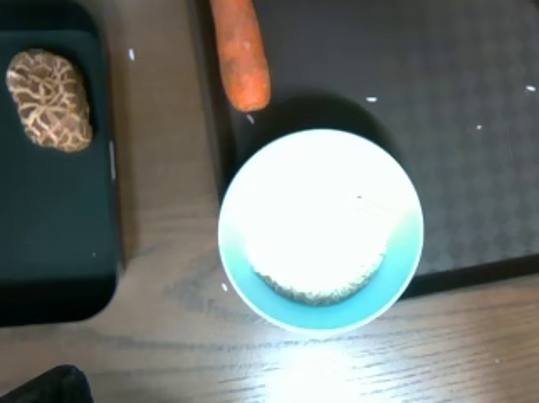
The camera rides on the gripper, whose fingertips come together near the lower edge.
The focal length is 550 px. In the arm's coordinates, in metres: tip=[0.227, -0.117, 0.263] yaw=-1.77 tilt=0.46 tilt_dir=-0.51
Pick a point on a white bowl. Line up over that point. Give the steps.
White bowl: at (319, 229)
Going straight down, the gripper lands at: (288, 241)
Gap right in the picture ≈ 0.020 m
Gap up in the picture ≈ 0.008 m
Picture right, in the arm's axes = (cos(yaw), sin(yaw)) = (cos(-1.77), sin(-1.77)) = (-0.198, -0.980)
Picture up, in the arm's axes = (-sin(yaw), cos(yaw)) = (0.980, -0.198)
Move = gap right × picture right + gap up × picture up = 0.020 × (-0.198, -0.980) + 0.008 × (0.980, -0.198) = (0.004, -0.021) m
Goal = tip + move = (0.227, -0.117) + (0.004, -0.021) = (0.231, -0.138) m
Distance to move = √(0.004² + (-0.021)²) = 0.021 m
Lined up to begin with (within 0.02 m)? 0.021 ≥ 0.02, so no
